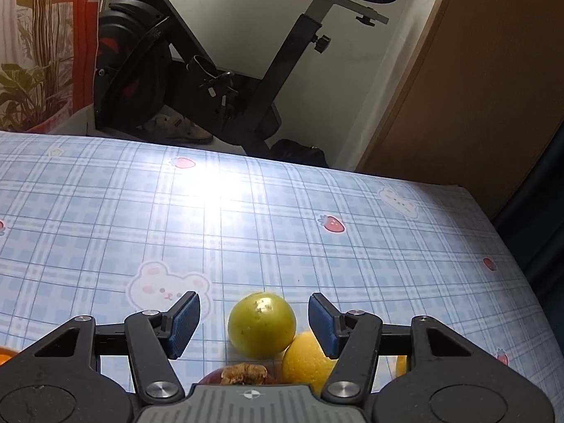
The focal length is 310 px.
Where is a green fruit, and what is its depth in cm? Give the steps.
Pixel: (262, 325)
Edges: (227, 326), (296, 326)
Size in the image = 296 - 227 = 69 px
Physical size ≈ 4.6 cm
Depth = focal length · physical size / size in the image = 310 · 4.6 / 69 = 20.7 cm
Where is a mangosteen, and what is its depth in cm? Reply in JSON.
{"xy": [242, 375], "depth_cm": 15.0}
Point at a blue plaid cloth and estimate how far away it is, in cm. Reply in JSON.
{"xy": [135, 210], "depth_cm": 27.7}
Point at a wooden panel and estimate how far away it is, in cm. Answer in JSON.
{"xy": [485, 70], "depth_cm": 35.6}
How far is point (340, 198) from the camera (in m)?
0.365
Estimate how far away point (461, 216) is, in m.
0.421
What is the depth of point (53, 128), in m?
0.776
